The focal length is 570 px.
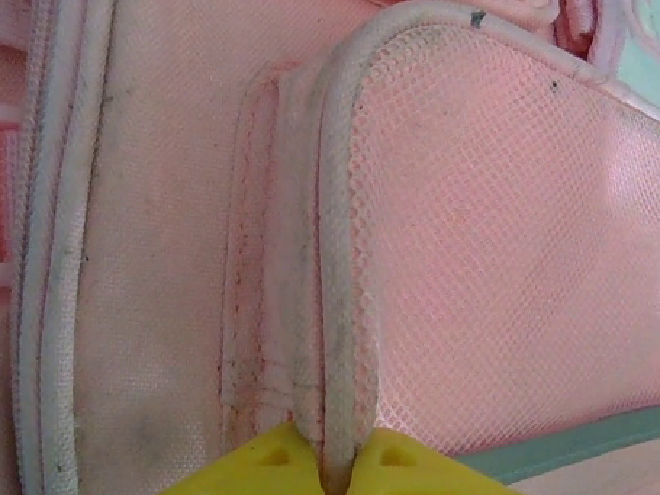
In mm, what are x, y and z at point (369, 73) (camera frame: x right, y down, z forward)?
(7, -29, 96)

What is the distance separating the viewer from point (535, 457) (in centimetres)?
12.5

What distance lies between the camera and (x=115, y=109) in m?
0.10

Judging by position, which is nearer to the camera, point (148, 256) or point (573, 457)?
point (148, 256)

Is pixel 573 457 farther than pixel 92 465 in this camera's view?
Yes

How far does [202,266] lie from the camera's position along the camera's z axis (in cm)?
11.5

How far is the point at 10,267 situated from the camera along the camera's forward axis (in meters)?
0.10

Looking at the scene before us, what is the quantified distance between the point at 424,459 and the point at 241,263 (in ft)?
0.18

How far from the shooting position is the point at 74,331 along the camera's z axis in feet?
0.32

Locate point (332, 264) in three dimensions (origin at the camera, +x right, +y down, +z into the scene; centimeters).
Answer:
(0.0, 0.3, 8.8)

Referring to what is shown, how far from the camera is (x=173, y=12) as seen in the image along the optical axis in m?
0.11

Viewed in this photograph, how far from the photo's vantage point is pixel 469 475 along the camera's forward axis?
0.07 m

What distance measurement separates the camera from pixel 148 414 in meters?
0.11

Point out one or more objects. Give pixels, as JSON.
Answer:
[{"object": "pink mesh pocket", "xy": [533, 235]}]

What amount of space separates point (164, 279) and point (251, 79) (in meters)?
0.05

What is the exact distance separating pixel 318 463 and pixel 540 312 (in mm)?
69

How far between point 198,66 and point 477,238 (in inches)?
2.58
